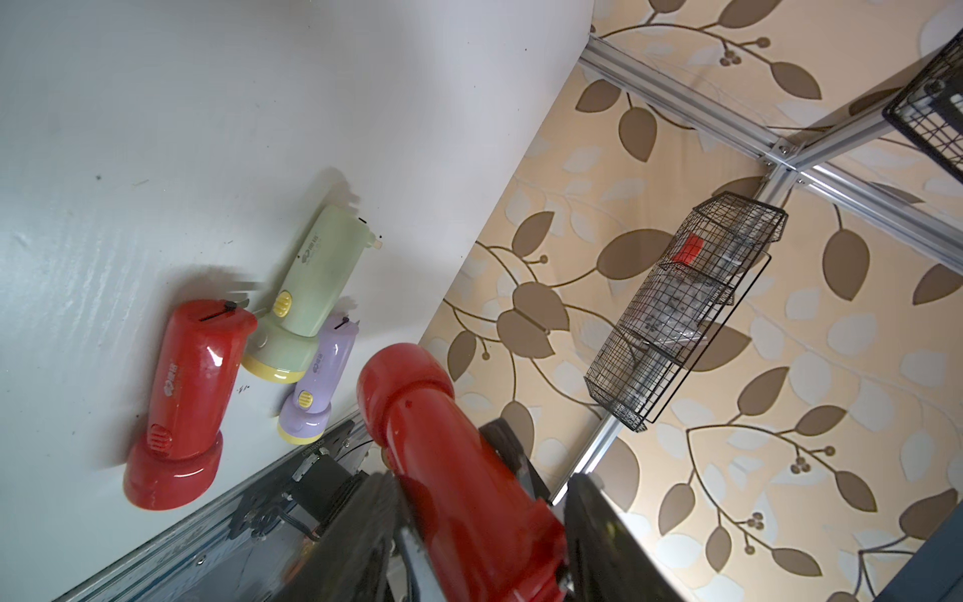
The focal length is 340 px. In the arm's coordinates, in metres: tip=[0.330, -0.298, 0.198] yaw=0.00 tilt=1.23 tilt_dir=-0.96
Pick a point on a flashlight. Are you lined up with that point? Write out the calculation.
Flashlight: at (444, 457)
Going straight down, the gripper lands at: (37, 179)
Gap right in the picture ≈ -0.004 m
Gap up in the picture ≈ -0.026 m
Picture right, in the arm's axes = (cos(yaw), sin(yaw)) = (cos(0.00), sin(0.00)) = (1.000, 0.000)
Picture up, in the arm's axes = (-sin(yaw), cos(yaw)) = (0.000, 1.000)
Move = gap right * picture right + gap up * picture up = -0.004 * (1.000, 0.000) + (-0.026) * (0.000, 1.000) = (-0.004, -0.026) m
New position = tip + move = (0.330, -0.298) + (-0.004, -0.026) = (0.326, -0.324) m
Distance to move = sqrt((-0.004)^2 + (-0.026)^2) = 0.026 m
Lined up (within 0.02 m)? 0.026 >= 0.02, so no
